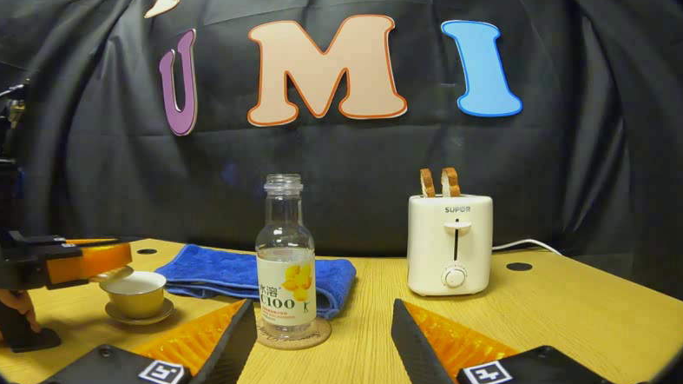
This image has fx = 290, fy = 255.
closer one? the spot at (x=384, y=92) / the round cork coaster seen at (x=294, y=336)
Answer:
I'd say the round cork coaster seen at (x=294, y=336).
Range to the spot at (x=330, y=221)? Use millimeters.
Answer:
641 millimeters, roughly.
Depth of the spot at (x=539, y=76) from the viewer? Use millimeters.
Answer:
513 millimeters or so.
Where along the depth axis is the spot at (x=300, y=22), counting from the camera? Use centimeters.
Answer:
60.5 centimeters, roughly.
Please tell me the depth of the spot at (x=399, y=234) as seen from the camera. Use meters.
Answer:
Somewhere near 0.620 meters.
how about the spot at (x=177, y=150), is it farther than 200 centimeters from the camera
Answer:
no
